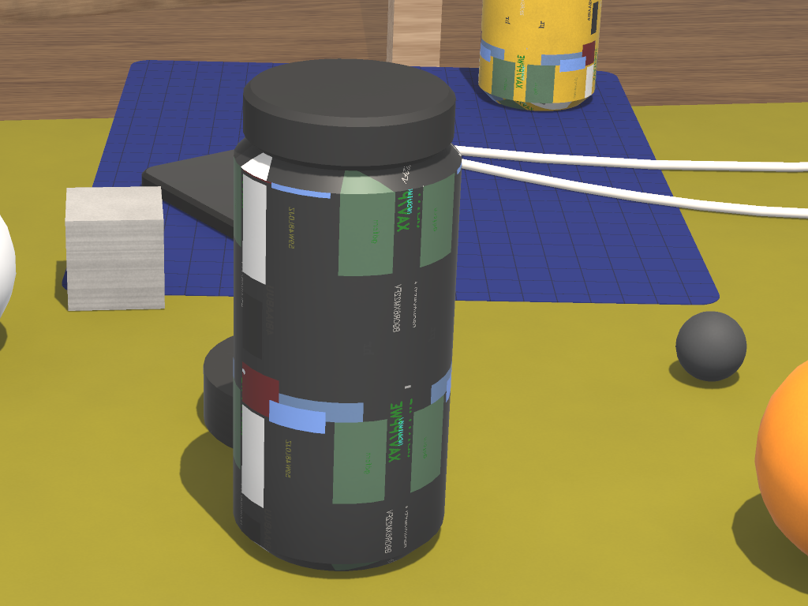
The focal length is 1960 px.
Estimate the real-world distance between the ball at 711,346 and the jar at 343,310.
=> 19.9 cm.
Estimate the real-world distance between point 313,489 and the block at 114,248.
=> 20.8 cm.
Estimate the real-world distance between point 29,300 and point 404,282.
=> 25.7 cm.
Estimate the real-world distance between point 308,503 and point 428,9.
=> 305.7 cm.
Estimate the real-world distance between point 246,80 and point 401,507.
=> 49.6 cm.
Tell me how far into the scene the ball at 711,346 sits, measured from the camera.
=> 69.4 cm.
How much further from the camera does point 246,80 appear to be than the block at 114,248?
=> 28.9 cm.
